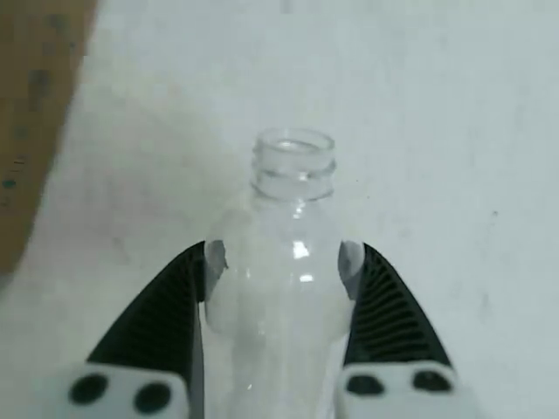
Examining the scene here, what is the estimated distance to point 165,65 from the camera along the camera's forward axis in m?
0.198

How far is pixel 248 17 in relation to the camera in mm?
196

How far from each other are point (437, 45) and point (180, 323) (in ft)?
0.588

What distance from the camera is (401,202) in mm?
198

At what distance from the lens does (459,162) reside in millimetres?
196

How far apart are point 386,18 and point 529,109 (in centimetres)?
8.4

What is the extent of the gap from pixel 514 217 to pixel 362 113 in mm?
91

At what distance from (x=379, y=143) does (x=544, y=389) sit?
150 mm

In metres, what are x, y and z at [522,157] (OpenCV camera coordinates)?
(0.116, -0.026, 0.196)

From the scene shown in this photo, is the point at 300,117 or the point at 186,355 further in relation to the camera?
the point at 300,117

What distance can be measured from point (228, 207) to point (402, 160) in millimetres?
91

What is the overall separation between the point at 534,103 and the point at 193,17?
174mm

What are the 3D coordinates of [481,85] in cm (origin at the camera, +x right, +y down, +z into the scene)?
(9.5, -6.2, 19.5)

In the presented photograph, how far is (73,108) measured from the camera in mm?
200

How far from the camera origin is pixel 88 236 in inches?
7.97

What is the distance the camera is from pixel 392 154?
0.197 metres

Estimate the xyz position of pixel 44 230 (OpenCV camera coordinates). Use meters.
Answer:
(-0.124, 0.011, 0.202)

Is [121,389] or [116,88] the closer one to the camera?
[121,389]

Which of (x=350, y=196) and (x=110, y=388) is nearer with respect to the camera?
(x=110, y=388)

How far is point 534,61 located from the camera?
0.194 metres

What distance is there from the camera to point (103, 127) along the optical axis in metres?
0.200
